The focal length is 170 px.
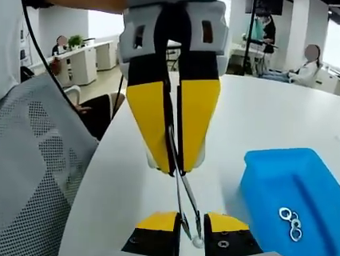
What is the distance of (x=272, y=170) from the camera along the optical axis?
19.6cm

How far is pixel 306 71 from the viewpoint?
142.4cm

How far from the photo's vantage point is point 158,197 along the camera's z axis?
0.641 ft

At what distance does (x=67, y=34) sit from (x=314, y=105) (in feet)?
17.493

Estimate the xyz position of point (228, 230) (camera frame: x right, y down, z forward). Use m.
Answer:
(0.031, 0.057, 0.076)

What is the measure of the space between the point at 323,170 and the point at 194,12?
23.9 cm

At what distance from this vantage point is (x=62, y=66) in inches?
111.46

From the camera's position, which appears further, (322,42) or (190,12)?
(322,42)

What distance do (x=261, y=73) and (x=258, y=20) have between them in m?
0.823

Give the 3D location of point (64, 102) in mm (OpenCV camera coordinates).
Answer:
(-175, -43, 236)

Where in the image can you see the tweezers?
(190, 196)

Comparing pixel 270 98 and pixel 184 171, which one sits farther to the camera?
pixel 270 98

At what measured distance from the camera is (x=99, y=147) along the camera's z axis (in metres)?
0.278

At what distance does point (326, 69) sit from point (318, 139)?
3222mm

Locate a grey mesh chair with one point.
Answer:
(17, 207)

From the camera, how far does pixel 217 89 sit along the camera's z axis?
0.274ft

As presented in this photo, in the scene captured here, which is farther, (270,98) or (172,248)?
(270,98)

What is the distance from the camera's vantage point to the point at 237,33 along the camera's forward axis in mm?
3346

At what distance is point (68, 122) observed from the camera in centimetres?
24.3
